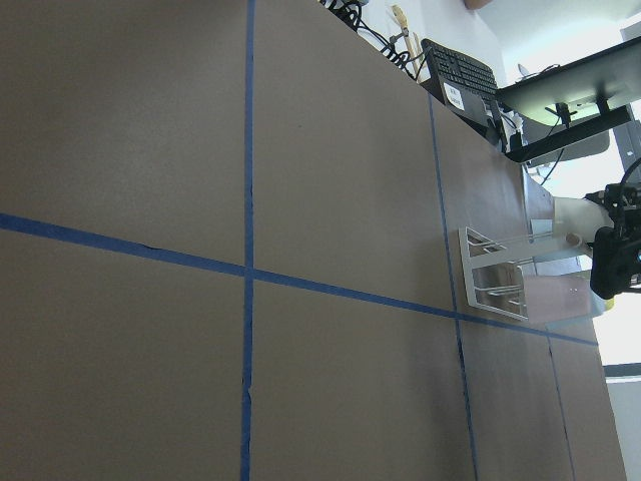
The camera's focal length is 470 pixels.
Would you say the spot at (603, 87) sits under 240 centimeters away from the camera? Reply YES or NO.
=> YES
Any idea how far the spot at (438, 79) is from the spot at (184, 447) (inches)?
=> About 35 inches apart.
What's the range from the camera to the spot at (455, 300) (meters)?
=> Its depth is about 0.71 meters.
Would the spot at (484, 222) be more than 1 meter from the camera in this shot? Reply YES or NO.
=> NO
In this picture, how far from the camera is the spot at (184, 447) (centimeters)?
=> Roughly 34 centimeters.
